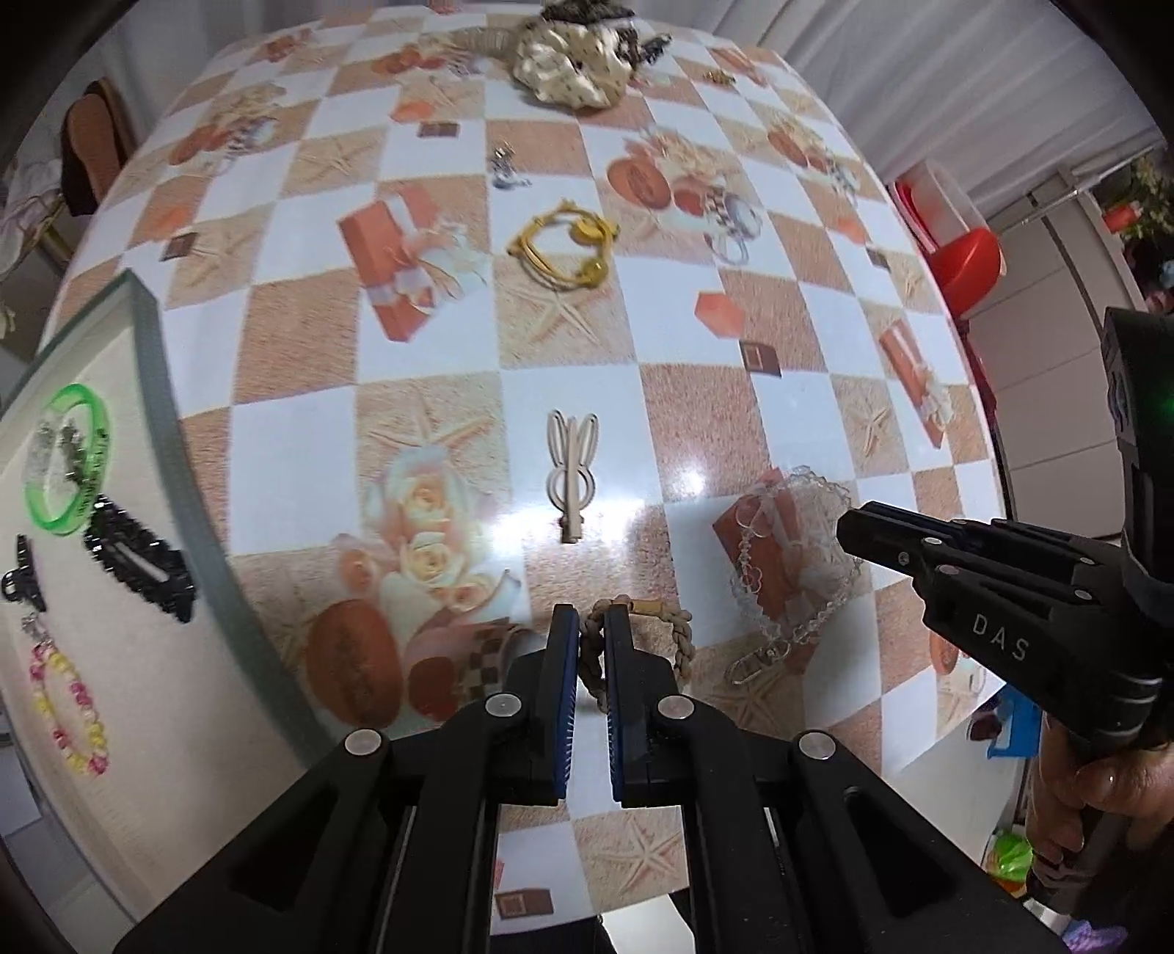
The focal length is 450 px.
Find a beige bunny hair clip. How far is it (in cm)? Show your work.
Pixel: (571, 470)
Edge pixels: (571, 544), (573, 417)
Size in pixels = sqrt((573 - 571)^2 + (544 - 417)^2) = 127 px
True size: about 5.4 cm
Distance from the camera = focal length * true size / size in pixels = 450 * 5.4 / 127 = 19.1 cm
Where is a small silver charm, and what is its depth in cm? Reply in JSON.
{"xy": [502, 168], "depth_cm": 21.0}
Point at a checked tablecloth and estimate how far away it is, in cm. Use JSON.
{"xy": [439, 351], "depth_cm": 18.4}
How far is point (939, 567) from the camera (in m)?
0.11
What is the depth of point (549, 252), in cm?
20.7
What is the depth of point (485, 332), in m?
0.19
